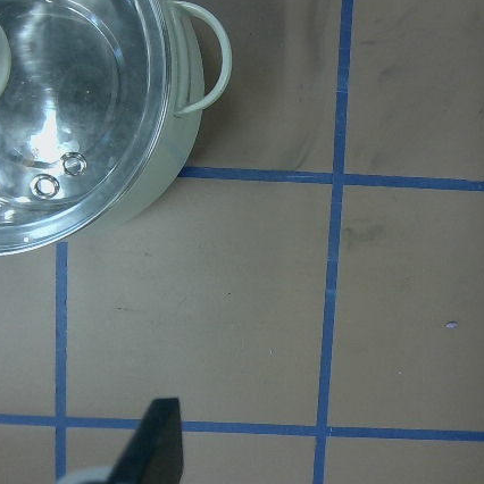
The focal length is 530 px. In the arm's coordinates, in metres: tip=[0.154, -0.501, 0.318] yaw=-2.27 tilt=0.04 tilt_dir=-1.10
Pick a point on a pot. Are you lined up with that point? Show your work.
Pot: pixel (69, 100)
Spot straight below the gripper: (307, 256)
Offset right in the image ≈ -0.159 m
Offset up in the image ≈ 0.126 m
Image right, in the arm's axes = (cos(yaw), sin(yaw)) = (cos(-2.27), sin(-2.27)) = (-0.644, -0.765)
Image up, in the arm's axes = (-sin(yaw), cos(yaw)) = (0.765, -0.644)
Move = offset right × image right + offset up × image up = -0.159 × (-0.644, -0.765) + 0.126 × (0.765, -0.644) = (0.199, 0.040) m
Target = tip + move = (0.154, -0.501) + (0.199, 0.040) = (0.353, -0.461) m
Distance to move = √(0.199² + 0.040²) = 0.203 m
Lined up (within 0.02 m)? 0.203 ≥ 0.02, so no
